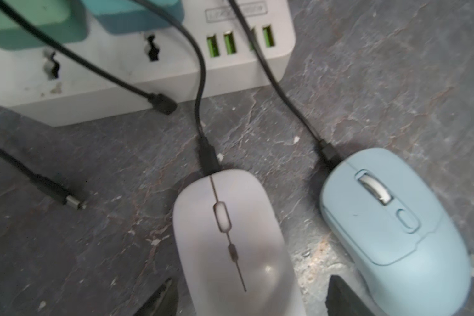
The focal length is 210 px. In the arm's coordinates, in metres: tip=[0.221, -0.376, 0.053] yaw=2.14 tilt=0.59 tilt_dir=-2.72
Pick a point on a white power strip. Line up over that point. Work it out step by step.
White power strip: at (142, 64)
Where the gripper would land: (248, 280)
Error right in the picture ≈ -0.056 m
Error up in the picture ≈ 0.104 m
Picture right, in the arm's axes = (cos(yaw), sin(yaw)) = (cos(2.14), sin(2.14)) = (-0.539, 0.842)
Picture up, in the arm's axes = (-sin(yaw), cos(yaw)) = (-0.842, -0.539)
Move = error right × picture right + error up × picture up = -0.056 × (-0.539, 0.842) + 0.104 × (-0.842, -0.539) = (-0.057, -0.103) m
Goal = tip + move = (0.221, -0.376) + (-0.057, -0.103) = (0.164, -0.479) m
Length of the move = √((-0.057)² + (-0.103)²) = 0.118 m
Already lined up (within 0.02 m)? 0.118 ≥ 0.02, so no
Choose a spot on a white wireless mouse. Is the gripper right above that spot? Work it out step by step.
White wireless mouse: at (233, 251)
Where the gripper would land: (248, 280)
Error right in the picture ≈ -0.008 m
Error up in the picture ≈ 0.013 m
Picture right, in the arm's axes = (cos(yaw), sin(yaw)) = (cos(2.14), sin(2.14)) = (-0.539, 0.842)
Picture up, in the arm's axes = (-sin(yaw), cos(yaw)) = (-0.842, -0.539)
Move = error right × picture right + error up × picture up = -0.008 × (-0.539, 0.842) + 0.013 × (-0.842, -0.539) = (-0.007, -0.014) m
Goal = tip + move = (0.221, -0.376) + (-0.007, -0.014) = (0.214, -0.390) m
Length of the move = √((-0.007)² + (-0.014)²) = 0.016 m
Lined up (within 0.02 m)? 0.016 < 0.02, so yes
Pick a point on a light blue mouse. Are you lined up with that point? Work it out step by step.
Light blue mouse: at (393, 234)
Where the gripper would land: (248, 280)
Error right in the picture ≈ 0.076 m
Error up in the picture ≈ 0.022 m
Picture right, in the arm's axes = (cos(yaw), sin(yaw)) = (cos(2.14), sin(2.14)) = (-0.539, 0.842)
Picture up, in the arm's axes = (-sin(yaw), cos(yaw)) = (-0.842, -0.539)
Move = error right × picture right + error up × picture up = 0.076 × (-0.539, 0.842) + 0.022 × (-0.842, -0.539) = (-0.059, 0.052) m
Goal = tip + move = (0.221, -0.376) + (-0.059, 0.052) = (0.162, -0.324) m
Length of the move = √((-0.059)² + 0.052²) = 0.079 m
Lined up (within 0.02 m)? 0.079 ≥ 0.02, so no
